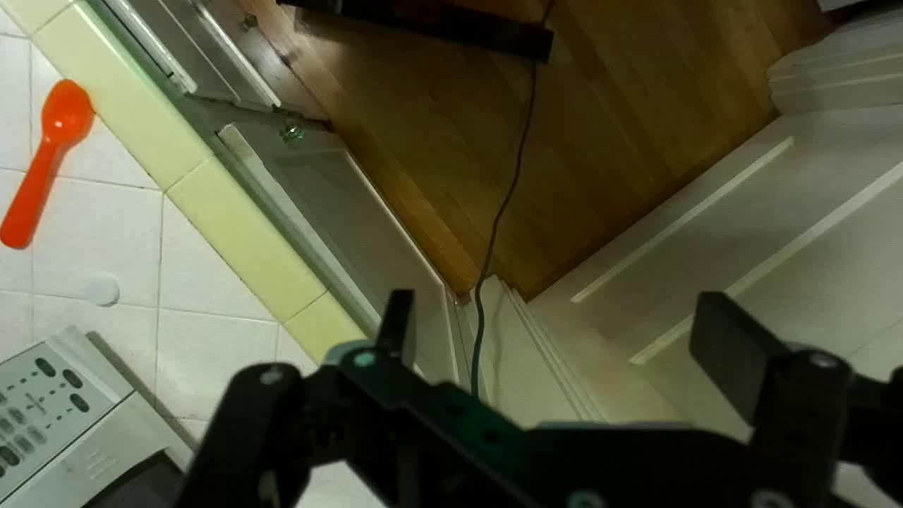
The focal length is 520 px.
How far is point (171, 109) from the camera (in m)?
0.441
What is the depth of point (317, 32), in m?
1.322
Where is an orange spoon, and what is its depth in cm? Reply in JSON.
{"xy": [67, 115], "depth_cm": 42.8}
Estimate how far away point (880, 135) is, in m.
1.081
